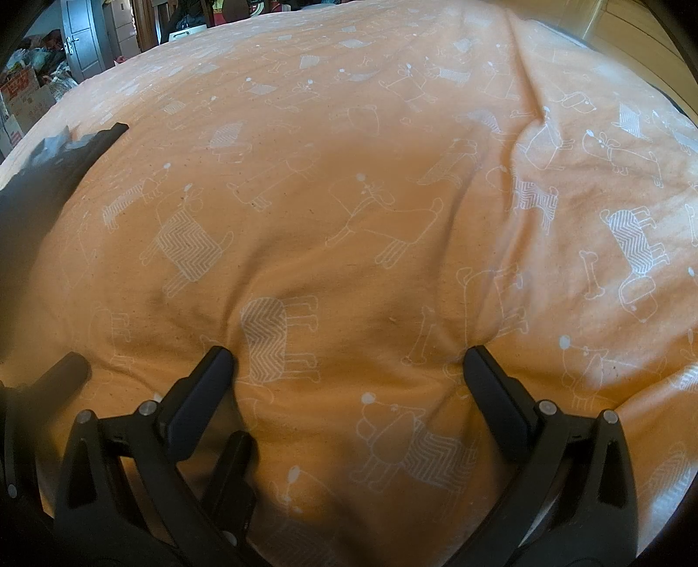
Depth-wise, of the point at <508, 432> and the point at <248, 345>, the nearer is the point at <508, 432>.
Depth-wise, of the point at <566, 217> and the point at <228, 372>, the nearer is the point at <228, 372>.
In this image, the depth of the point at <564, 242> is roughly 0.106 meters.
